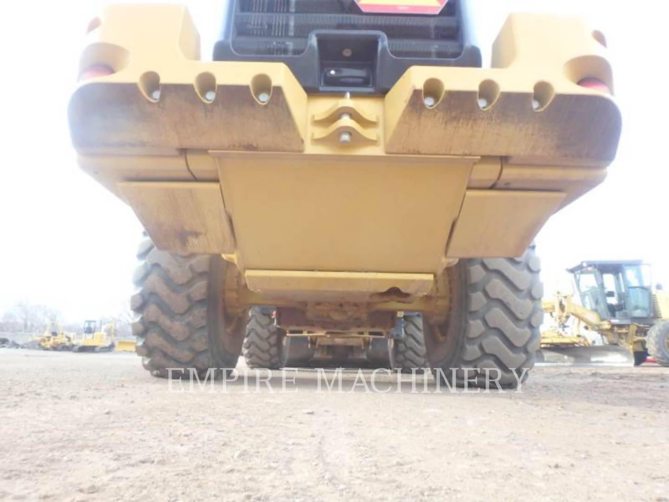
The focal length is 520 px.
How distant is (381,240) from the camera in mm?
2166

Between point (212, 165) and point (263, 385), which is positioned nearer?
point (212, 165)

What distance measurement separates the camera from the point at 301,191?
1.98 metres

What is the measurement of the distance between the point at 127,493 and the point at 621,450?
1237 millimetres

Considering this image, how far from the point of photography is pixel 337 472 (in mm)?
1113

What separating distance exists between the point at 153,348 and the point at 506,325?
2015 millimetres

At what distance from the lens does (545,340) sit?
1311cm

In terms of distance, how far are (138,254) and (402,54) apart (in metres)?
1.95

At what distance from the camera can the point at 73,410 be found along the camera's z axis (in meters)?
1.82

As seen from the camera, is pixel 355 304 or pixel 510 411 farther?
pixel 355 304

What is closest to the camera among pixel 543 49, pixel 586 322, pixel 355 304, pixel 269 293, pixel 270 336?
pixel 543 49

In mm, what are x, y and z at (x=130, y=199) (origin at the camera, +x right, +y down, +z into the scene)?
(-810, -204, 2074)

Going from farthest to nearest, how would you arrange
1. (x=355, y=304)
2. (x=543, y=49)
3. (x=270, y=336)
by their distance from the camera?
(x=270, y=336)
(x=355, y=304)
(x=543, y=49)

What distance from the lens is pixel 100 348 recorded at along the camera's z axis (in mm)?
23438

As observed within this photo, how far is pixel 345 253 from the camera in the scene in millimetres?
2221

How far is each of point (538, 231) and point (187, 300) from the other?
189cm

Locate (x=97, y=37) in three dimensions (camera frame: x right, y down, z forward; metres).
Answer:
(-0.83, -0.75, 1.83)

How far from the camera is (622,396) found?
10.2ft

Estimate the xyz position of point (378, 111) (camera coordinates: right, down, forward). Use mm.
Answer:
(157, -498, 1859)

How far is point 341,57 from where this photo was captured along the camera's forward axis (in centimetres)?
207

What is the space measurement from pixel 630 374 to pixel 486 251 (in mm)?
5849

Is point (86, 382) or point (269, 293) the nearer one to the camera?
point (269, 293)

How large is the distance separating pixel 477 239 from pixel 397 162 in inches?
22.5
